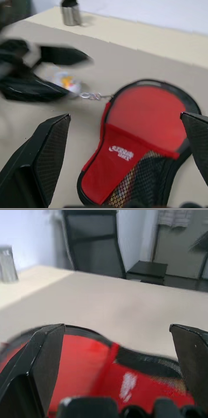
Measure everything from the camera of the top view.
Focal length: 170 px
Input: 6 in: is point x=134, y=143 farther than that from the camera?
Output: Yes
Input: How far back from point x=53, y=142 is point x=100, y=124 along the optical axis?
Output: 9.3 in
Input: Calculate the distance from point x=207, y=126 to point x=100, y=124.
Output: 9.6 in
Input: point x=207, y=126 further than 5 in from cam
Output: No
